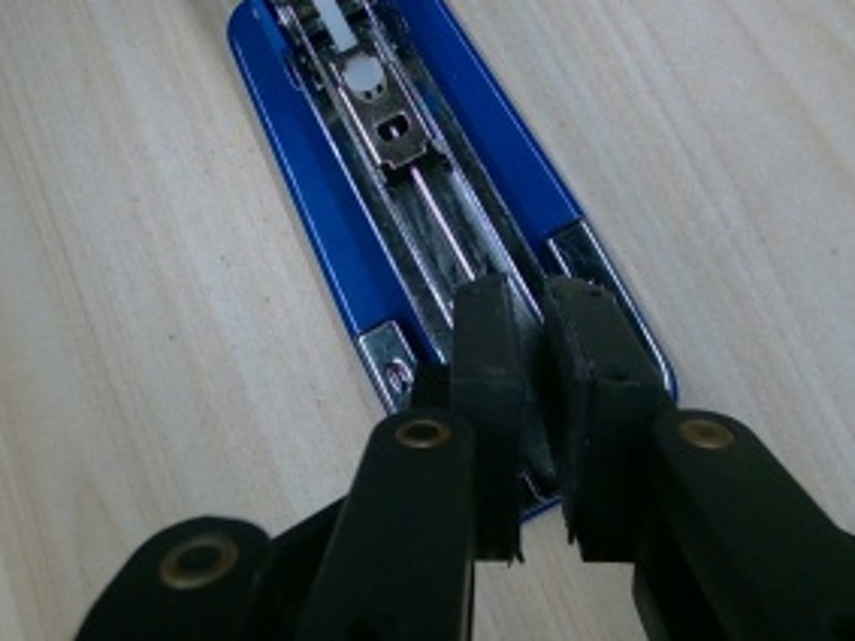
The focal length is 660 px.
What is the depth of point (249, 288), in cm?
15.4
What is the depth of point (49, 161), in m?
0.16
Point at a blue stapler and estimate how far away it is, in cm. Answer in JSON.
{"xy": [433, 201], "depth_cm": 12.7}
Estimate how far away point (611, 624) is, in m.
0.14
